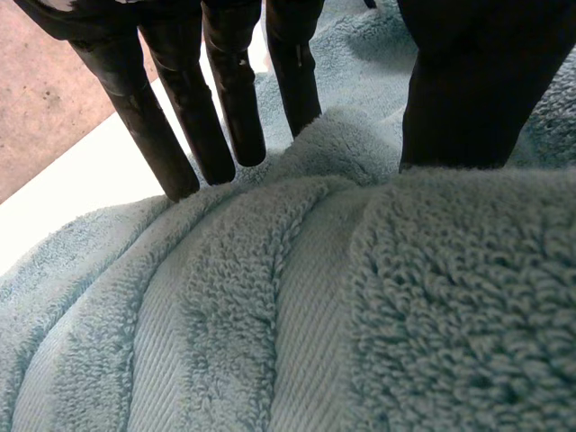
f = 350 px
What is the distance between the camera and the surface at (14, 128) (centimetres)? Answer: 50.3 cm
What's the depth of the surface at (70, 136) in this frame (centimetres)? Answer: 56.3 cm
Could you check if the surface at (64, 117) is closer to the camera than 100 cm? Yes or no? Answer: yes
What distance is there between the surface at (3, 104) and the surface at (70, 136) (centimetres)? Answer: 9.1 cm
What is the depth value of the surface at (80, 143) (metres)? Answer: 0.547 m
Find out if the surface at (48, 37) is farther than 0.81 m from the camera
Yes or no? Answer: no
